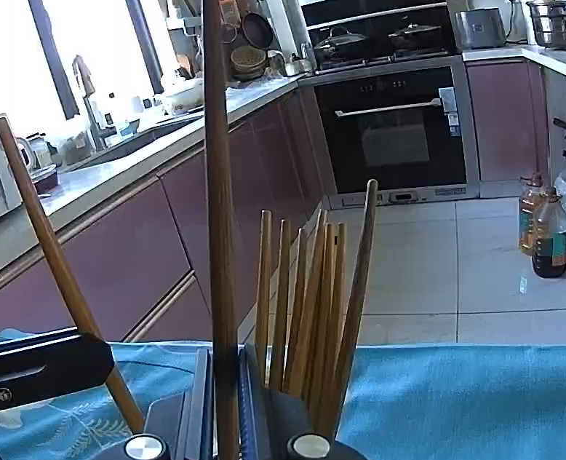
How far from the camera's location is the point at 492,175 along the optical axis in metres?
2.233

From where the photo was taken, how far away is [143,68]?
2319mm

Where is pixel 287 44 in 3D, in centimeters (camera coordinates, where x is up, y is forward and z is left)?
(120.7, 274.0, -5.7)

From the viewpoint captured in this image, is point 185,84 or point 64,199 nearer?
point 64,199

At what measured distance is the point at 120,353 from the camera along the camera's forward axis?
443 millimetres

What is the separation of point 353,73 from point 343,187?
25.77 inches

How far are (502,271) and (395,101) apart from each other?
1042 millimetres

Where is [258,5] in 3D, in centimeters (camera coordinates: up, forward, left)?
(149.2, 270.9, 12.1)

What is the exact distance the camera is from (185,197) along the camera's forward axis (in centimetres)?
133.7

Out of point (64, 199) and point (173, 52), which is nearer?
point (64, 199)

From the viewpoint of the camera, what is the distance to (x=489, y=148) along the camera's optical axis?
2.175 meters

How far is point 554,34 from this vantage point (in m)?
1.574

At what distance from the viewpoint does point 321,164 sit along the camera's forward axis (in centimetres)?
252.9

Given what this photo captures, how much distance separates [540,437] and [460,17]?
7.745ft

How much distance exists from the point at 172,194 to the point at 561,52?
5.602 feet

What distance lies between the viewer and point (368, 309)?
170.8 centimetres

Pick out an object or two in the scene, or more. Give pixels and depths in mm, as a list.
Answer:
- dark brown chopstick (218, 185): 109 mm

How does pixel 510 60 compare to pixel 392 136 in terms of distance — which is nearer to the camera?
pixel 510 60
